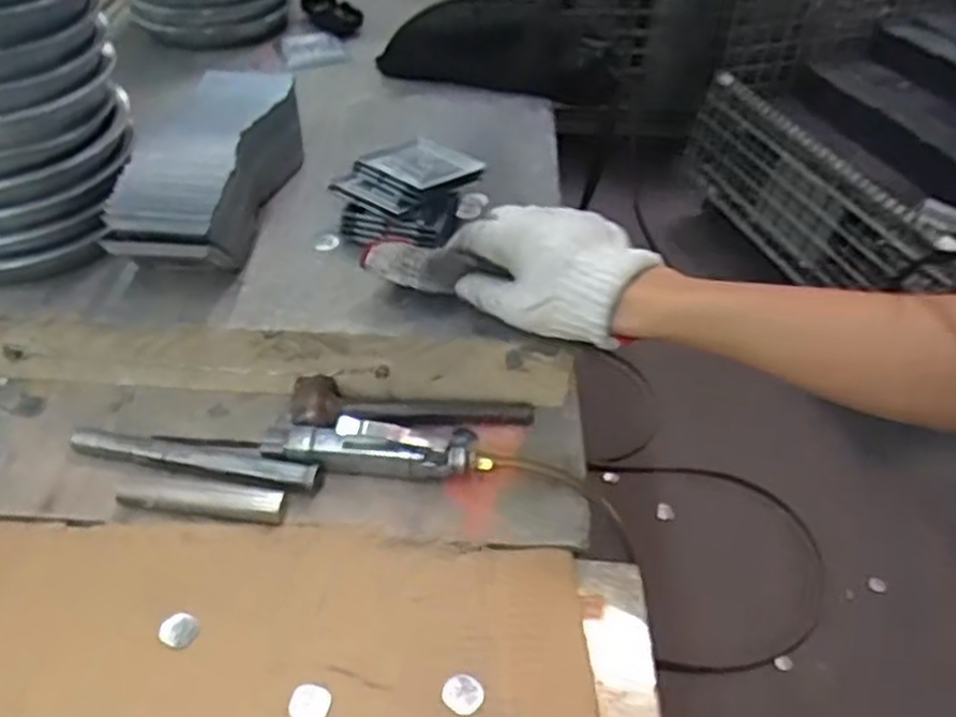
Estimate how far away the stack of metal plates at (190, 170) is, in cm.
74.5
